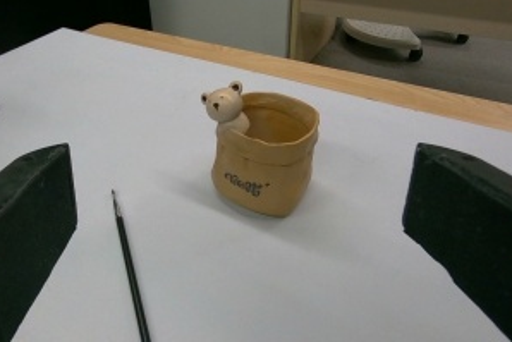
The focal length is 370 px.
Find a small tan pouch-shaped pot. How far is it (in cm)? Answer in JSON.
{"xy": [267, 155], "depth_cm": 26.5}
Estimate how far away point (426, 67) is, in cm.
172.7
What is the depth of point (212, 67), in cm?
52.6
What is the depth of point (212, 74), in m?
0.51
